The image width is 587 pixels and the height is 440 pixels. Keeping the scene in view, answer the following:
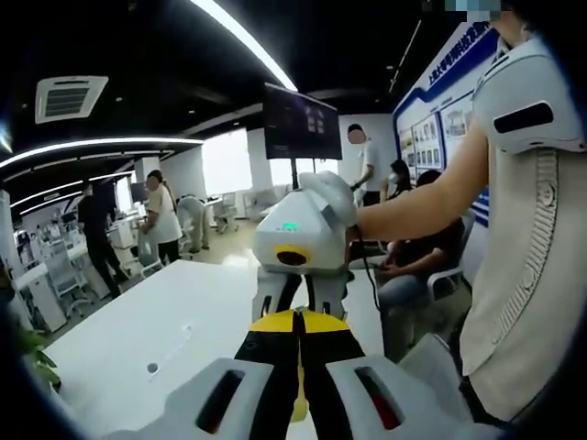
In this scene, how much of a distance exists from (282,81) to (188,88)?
1629mm

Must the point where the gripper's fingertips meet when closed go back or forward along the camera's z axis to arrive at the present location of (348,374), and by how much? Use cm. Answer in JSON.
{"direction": "back", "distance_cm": 7.8}

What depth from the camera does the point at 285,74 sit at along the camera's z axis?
2036mm

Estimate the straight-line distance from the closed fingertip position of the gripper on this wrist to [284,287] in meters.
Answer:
0.056

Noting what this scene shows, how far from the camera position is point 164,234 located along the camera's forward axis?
5.752ft

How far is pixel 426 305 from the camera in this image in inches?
35.44

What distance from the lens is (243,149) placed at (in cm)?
493.3

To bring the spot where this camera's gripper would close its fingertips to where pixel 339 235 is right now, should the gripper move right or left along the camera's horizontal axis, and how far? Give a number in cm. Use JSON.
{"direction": "right", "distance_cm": 3.6}

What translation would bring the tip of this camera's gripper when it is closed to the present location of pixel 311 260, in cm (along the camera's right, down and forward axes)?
(1.4, -1.9, 2.6)

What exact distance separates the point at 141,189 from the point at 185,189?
2890mm

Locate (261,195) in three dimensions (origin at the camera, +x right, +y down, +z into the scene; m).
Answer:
(-0.908, -0.626, 4.910)

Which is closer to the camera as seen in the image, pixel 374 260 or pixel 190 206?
pixel 374 260

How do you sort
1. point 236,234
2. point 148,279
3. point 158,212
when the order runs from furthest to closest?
point 236,234, point 158,212, point 148,279

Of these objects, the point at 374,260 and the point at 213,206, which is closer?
the point at 374,260

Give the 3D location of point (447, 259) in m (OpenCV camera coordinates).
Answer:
(0.868, 0.231, 0.860)

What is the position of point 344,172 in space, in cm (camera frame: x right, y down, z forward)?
(113.6, -114.0, 449.3)

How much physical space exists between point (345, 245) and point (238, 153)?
213.89 inches

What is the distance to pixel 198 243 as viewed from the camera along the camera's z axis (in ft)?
11.067

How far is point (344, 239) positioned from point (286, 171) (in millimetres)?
4887

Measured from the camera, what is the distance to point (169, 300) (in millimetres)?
671

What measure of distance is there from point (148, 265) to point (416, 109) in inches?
168.97

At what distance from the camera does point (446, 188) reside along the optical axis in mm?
237

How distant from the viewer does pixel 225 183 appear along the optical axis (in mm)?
5165

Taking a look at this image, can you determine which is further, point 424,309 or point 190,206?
point 190,206

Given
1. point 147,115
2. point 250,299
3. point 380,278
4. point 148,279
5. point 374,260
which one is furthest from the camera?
point 147,115

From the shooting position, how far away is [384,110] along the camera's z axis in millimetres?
3867

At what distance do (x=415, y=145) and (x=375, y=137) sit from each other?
1.549 m
